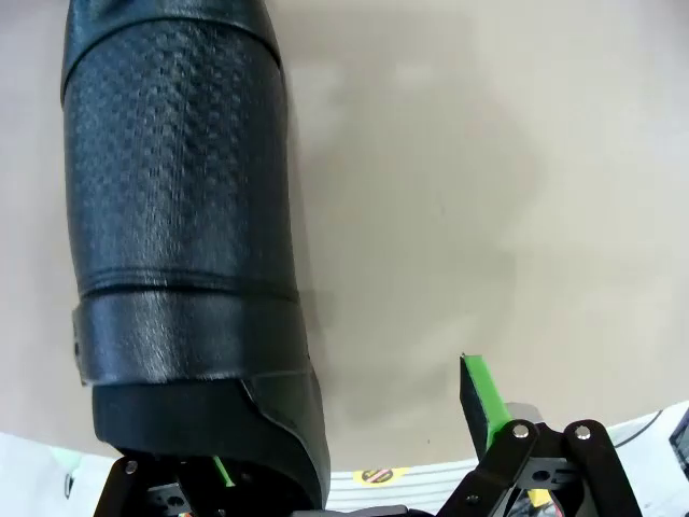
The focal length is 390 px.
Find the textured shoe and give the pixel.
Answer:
(183, 248)

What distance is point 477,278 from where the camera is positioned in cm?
18.1

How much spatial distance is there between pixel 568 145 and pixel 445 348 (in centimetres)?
11.9

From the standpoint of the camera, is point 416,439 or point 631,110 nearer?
point 631,110

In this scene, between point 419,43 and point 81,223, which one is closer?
point 81,223

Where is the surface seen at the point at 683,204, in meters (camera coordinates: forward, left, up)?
(0.166, -0.195, 0.036)

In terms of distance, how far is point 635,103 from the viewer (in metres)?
0.142

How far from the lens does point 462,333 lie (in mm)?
196

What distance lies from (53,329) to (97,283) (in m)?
0.144

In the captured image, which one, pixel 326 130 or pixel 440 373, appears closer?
pixel 326 130

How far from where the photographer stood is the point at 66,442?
23.7 cm

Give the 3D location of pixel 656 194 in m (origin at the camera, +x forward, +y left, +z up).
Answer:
(0.163, -0.167, 0.038)

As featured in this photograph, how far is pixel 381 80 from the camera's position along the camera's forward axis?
5.48 inches

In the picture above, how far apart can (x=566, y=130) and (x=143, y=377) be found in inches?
7.30

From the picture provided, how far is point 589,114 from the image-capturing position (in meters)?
0.145

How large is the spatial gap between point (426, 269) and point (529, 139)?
7.5cm

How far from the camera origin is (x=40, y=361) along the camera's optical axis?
198 mm

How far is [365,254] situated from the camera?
6.80 inches
